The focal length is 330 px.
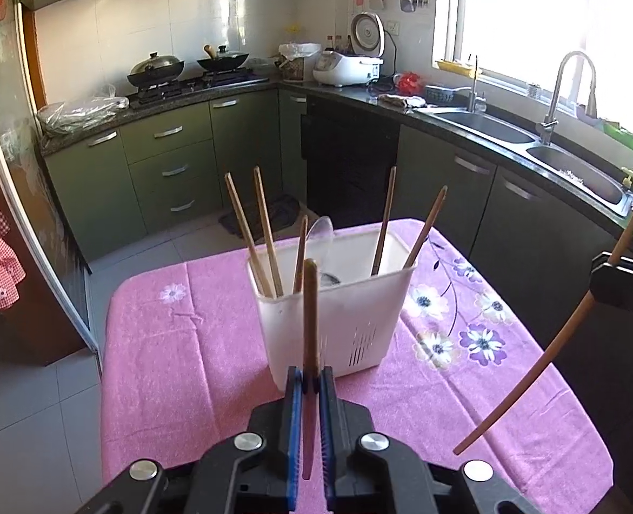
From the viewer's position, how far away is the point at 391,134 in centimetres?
116.2

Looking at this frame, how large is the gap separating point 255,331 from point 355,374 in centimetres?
14.1

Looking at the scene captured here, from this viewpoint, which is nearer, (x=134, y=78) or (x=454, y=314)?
(x=454, y=314)

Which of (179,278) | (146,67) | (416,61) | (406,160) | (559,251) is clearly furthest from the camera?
(416,61)

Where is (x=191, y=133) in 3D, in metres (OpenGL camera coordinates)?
(-0.636, 0.651, -1.553)

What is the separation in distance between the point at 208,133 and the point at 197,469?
1.780 meters

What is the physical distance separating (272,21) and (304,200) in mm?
1349

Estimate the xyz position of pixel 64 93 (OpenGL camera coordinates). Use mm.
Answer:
(-1457, 1030, -1361)

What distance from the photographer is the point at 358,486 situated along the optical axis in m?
0.064

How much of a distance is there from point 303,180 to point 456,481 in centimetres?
186.6

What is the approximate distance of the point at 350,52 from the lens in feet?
5.375

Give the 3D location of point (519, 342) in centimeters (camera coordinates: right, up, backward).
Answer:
(29.5, -11.5, -40.5)

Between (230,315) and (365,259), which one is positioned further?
(230,315)

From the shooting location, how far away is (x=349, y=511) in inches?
2.43

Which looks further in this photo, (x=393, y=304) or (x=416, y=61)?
(x=416, y=61)

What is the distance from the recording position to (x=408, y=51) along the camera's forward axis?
1.502 metres

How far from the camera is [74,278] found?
127.0cm

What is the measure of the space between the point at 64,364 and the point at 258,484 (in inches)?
62.35

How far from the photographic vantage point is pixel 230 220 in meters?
1.952

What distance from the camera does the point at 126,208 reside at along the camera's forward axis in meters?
1.551

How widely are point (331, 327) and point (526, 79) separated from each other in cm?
159.8

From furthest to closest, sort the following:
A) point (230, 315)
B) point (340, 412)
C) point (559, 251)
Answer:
point (559, 251)
point (230, 315)
point (340, 412)

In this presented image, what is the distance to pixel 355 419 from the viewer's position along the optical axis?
89 mm
